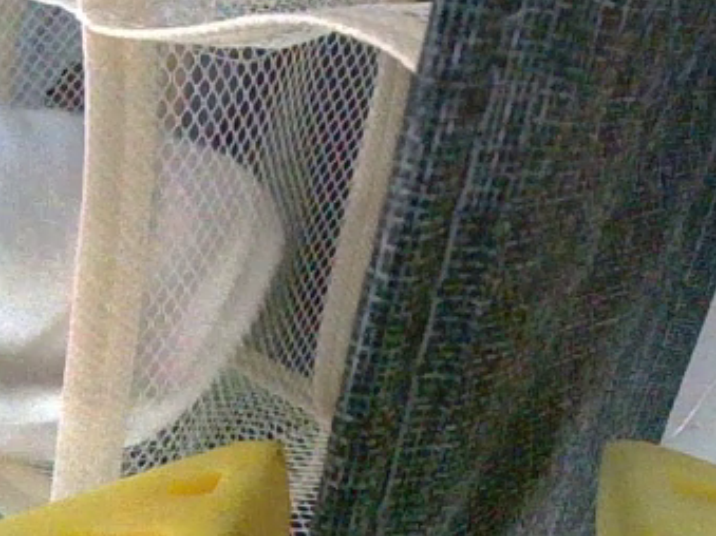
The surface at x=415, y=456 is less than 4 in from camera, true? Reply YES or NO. YES
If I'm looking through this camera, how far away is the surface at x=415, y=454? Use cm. ~7.5 cm
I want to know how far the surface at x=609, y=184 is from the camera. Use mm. ~83 mm
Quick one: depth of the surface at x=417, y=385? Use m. ~0.070 m
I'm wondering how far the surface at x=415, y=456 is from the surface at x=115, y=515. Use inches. ~1.1 in
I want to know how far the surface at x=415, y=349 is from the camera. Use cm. ~6.7 cm
